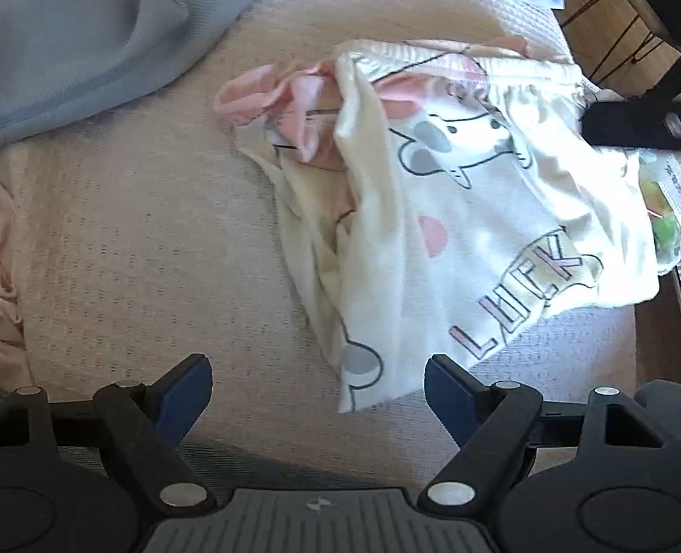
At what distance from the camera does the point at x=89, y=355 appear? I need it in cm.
17.5 centimetres
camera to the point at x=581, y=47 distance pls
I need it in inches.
45.7 inches
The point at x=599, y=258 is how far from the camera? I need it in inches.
8.7 inches
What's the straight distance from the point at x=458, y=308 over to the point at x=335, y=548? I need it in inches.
6.8 inches
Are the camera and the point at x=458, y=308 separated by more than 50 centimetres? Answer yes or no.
No
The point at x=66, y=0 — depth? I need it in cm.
17.3 centimetres
